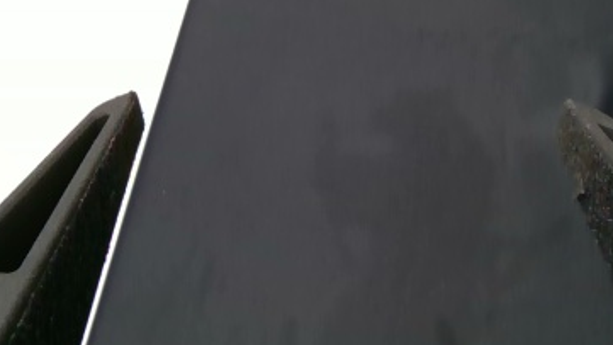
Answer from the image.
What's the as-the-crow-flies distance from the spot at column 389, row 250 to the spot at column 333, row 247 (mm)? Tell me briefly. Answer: Approximately 40 millimeters.
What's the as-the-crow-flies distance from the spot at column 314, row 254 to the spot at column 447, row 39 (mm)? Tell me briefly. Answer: Approximately 204 millimeters.
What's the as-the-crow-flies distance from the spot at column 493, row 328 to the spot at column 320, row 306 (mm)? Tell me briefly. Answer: Approximately 117 millimeters.
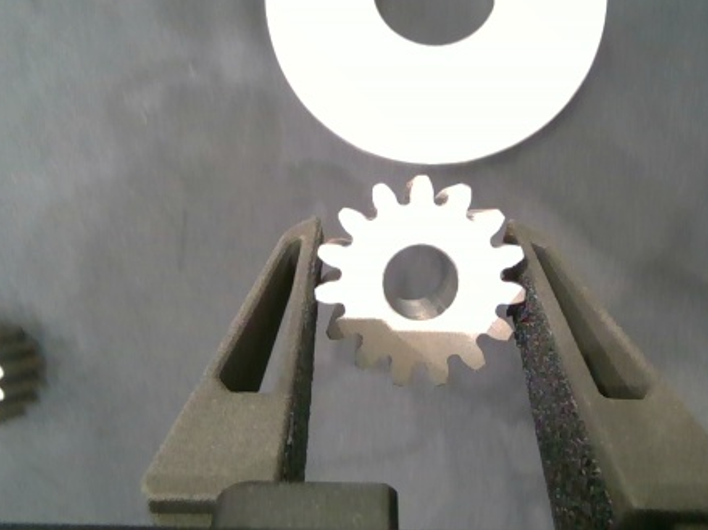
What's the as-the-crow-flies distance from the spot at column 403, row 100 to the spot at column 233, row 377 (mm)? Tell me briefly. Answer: Approximately 159 millimeters.
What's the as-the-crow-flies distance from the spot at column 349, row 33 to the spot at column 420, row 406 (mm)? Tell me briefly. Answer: Approximately 157 millimeters.
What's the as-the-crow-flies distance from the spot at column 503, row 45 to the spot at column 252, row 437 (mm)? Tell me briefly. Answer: Approximately 195 millimeters.
